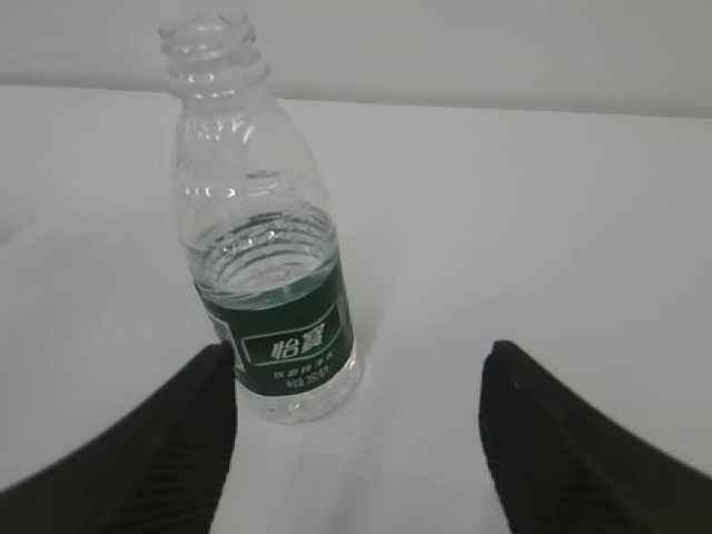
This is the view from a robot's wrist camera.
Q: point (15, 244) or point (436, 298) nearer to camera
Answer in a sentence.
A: The nearer to the camera, of point (15, 244) and point (436, 298), is point (436, 298).
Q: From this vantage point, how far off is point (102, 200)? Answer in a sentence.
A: From the lens, point (102, 200) is about 43 centimetres away.
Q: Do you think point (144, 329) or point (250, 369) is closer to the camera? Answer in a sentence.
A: Of point (144, 329) and point (250, 369), nearest the camera position is point (250, 369).
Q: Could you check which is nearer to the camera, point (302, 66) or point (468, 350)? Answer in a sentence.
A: Of point (302, 66) and point (468, 350), the camera is closer to point (468, 350).
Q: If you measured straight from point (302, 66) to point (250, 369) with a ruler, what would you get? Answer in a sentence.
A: Going straight from point (302, 66) to point (250, 369) covers 37 centimetres.
